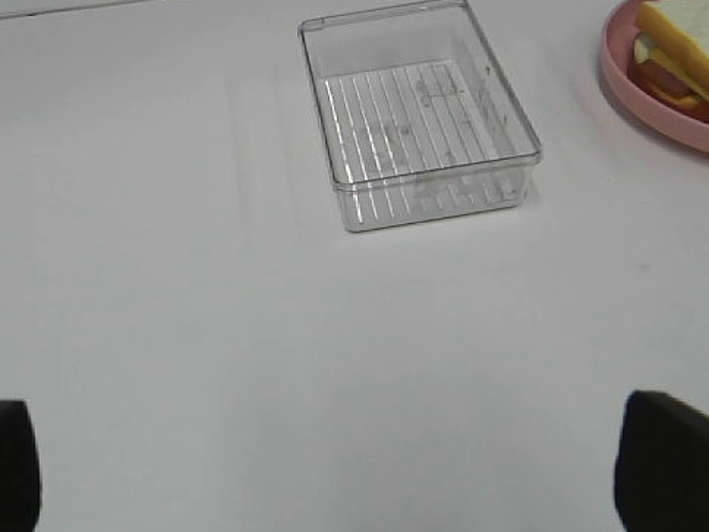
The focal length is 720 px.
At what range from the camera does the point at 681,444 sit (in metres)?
0.104

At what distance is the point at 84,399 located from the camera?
0.411m

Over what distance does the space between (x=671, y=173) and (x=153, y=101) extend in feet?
1.298

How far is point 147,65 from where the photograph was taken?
618mm

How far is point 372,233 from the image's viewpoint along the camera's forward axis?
1.587 feet

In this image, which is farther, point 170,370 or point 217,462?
point 170,370

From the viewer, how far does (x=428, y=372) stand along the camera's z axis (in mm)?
414

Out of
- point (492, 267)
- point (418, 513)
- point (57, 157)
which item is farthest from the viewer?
point (57, 157)

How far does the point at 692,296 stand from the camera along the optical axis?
44.1 centimetres

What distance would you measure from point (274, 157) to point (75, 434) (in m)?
0.242

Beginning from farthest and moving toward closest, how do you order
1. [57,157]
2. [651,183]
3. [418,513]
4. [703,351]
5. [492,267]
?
[57,157] → [651,183] → [492,267] → [703,351] → [418,513]

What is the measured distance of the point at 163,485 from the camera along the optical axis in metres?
0.377

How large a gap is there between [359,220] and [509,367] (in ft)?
0.455

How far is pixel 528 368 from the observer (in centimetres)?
41.3

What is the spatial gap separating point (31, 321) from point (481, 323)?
278 millimetres

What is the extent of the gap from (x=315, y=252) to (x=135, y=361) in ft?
0.435

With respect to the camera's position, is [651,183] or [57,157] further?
[57,157]

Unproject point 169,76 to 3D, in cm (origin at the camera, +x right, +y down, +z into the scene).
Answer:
(-15.7, -16.0, 60.5)

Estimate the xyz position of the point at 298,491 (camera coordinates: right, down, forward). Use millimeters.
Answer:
(-29, 116, 372)

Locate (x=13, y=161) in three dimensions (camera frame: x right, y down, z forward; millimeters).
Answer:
(-260, -79, 545)

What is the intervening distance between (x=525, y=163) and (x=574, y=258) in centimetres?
6.8

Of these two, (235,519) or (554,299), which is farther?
(554,299)

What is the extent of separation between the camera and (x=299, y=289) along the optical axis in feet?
1.498
